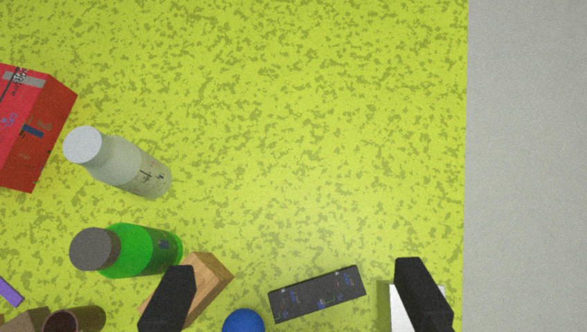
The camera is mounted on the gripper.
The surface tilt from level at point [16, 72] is 0°.
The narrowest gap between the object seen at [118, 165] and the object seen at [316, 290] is 15.3 cm.
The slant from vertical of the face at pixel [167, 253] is 0°.
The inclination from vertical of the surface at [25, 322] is 90°.
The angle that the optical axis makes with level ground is 74°.
